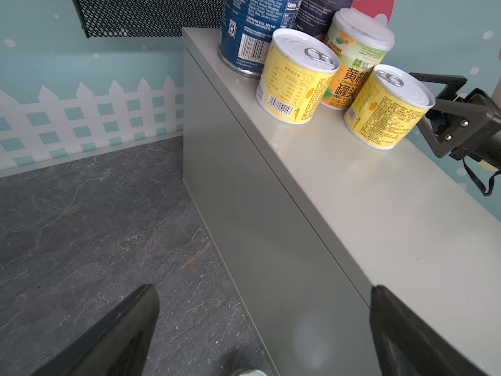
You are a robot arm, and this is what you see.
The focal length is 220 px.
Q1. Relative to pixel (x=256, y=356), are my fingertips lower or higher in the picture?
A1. The fingertips are higher in the picture.

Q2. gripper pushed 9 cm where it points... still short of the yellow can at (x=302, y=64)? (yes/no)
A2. yes

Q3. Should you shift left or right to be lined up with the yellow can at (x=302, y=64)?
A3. I'm going with right.

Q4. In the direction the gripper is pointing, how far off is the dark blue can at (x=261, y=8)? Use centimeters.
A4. 21.0 cm more.

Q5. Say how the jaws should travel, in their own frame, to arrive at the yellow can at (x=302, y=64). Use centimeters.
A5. It's 4.0 cm right, 8.1 cm up and 16.0 cm forward in the gripper's frame.

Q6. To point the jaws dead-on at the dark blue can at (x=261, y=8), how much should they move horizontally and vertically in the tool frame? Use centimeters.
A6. It's 0.2 cm right and 12.9 cm up.

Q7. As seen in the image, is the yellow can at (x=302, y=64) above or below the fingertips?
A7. The yellow can at (x=302, y=64) appears above the fingertips in the image.

